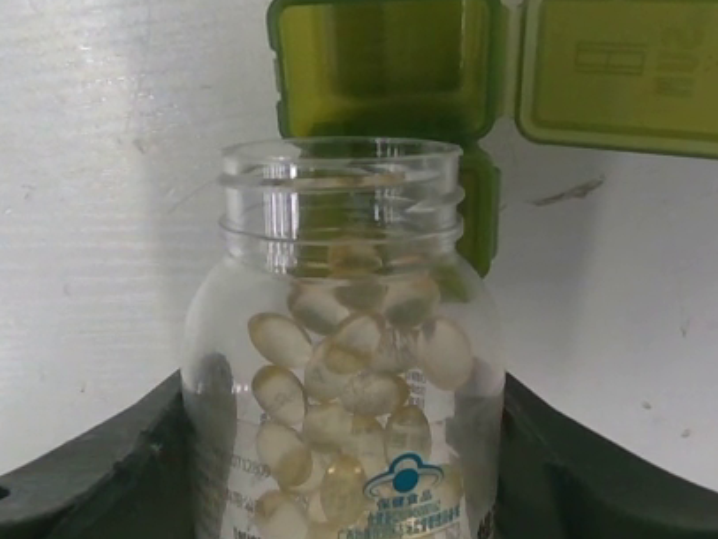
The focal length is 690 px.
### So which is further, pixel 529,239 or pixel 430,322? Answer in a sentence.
In this photo, of pixel 529,239 and pixel 430,322, the more distant one is pixel 529,239.

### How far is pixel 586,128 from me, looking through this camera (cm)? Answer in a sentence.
From where the picture was taken, pixel 586,128 is about 12.3cm away.

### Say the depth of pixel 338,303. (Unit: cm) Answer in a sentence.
From the look of it, pixel 338,303 is 9.3cm from the camera.

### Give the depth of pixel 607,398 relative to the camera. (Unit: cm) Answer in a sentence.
The z-distance from the camera to pixel 607,398 is 18.7cm.

